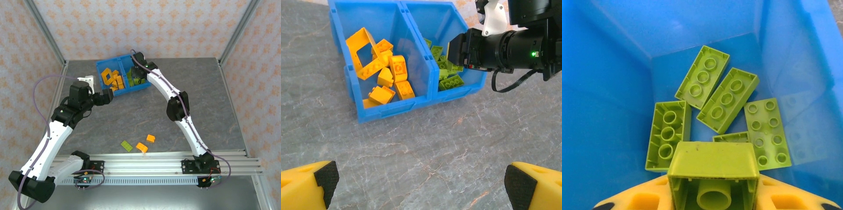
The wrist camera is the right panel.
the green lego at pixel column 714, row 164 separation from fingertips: 2.8 cm
